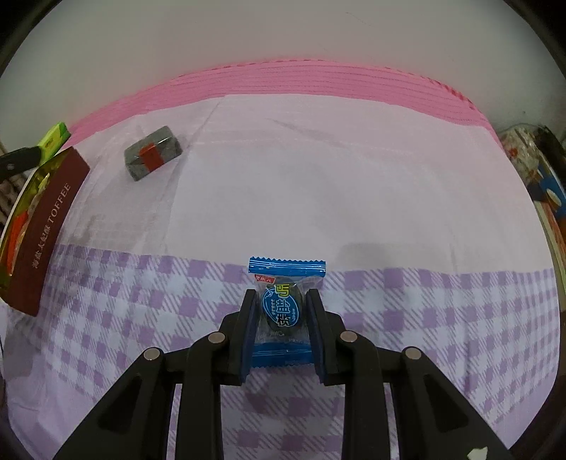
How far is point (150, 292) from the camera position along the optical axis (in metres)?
0.134

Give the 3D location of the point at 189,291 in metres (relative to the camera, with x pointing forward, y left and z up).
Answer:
(0.134, 0.061, -0.034)

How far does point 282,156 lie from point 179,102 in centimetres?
23.5

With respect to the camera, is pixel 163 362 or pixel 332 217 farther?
pixel 332 217

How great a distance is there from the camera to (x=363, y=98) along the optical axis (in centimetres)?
24.6

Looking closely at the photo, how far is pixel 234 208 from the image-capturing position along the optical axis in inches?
6.42

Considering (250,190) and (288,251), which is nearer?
(288,251)

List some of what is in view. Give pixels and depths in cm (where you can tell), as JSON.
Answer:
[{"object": "pink ribbed mat", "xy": [318, 78], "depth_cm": 27.7}, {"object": "red label", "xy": [154, 152], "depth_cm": 18.3}, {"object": "blue wrapped candy", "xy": [281, 308], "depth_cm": 10.2}, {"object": "green box", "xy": [55, 139]}, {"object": "brown toffee tin", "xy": [46, 219]}, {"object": "lilac checked cloth", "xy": [106, 318], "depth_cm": 12.3}]

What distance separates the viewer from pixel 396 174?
17.4 centimetres

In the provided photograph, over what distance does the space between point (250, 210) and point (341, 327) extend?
108 mm

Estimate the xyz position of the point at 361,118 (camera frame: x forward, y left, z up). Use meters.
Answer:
(0.220, -0.095, 0.144)

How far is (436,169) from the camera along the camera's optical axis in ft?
0.583

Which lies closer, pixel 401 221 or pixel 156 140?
pixel 401 221

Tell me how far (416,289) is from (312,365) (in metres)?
0.084

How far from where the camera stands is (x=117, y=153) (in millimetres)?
226

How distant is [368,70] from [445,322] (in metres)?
0.408

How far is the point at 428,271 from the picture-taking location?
13.0 centimetres

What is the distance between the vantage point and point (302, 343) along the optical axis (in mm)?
103
